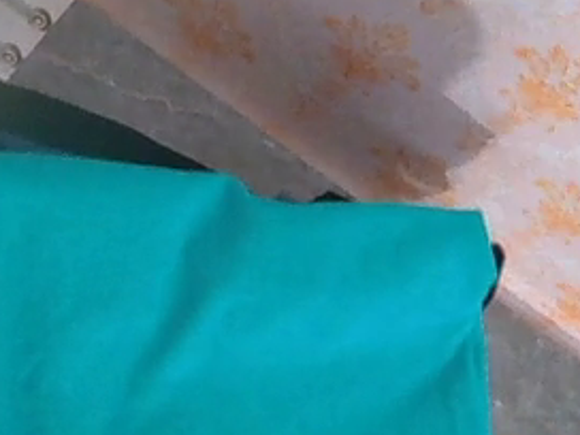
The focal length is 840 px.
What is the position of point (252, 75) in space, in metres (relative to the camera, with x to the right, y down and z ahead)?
(-0.022, -0.081, 0.473)

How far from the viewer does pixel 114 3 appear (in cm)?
47.2

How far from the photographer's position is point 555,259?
49.5 cm

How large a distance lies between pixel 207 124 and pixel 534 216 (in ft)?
0.62

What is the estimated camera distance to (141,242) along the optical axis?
259 millimetres

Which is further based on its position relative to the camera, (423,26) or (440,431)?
(423,26)

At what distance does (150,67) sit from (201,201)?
22.3 cm

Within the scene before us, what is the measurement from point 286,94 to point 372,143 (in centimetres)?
5.6

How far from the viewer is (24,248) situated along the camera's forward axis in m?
0.24

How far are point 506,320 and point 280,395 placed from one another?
0.28 meters

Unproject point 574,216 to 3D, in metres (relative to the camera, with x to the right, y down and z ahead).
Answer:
(0.151, -0.001, 0.456)

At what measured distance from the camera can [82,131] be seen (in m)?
0.32

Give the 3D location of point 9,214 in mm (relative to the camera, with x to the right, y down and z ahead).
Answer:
(-81, -1, 238)

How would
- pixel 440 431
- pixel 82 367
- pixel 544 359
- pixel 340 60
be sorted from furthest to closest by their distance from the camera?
pixel 544 359, pixel 340 60, pixel 440 431, pixel 82 367

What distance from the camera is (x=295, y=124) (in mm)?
494

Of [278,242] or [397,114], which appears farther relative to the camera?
[397,114]

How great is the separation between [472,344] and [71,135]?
0.549 feet

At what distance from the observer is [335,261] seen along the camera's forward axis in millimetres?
283

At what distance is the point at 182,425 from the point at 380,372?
0.238 feet

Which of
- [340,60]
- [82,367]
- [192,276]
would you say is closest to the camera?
[82,367]

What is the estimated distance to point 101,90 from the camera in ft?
1.51

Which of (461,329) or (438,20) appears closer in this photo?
(461,329)

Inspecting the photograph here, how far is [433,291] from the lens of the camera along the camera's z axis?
0.965 feet
